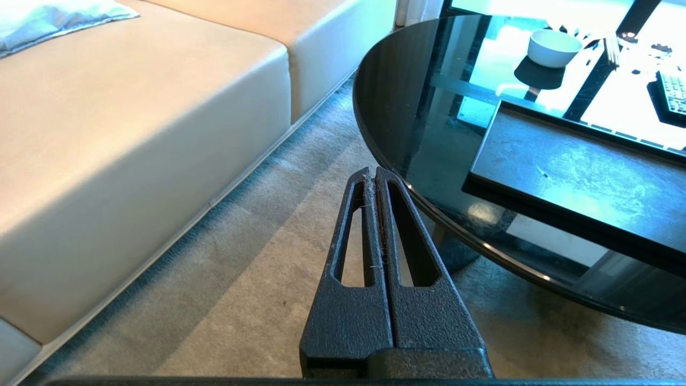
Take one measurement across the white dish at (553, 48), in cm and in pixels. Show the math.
True span ≈ 10.4 cm
Opposite edges: (529, 44), (576, 53)
Span in pixels = √((576 - 529)² + (53 - 44)²) = 48 px
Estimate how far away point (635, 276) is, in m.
0.452
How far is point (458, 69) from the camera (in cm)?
80.6
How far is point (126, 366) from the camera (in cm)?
75.5
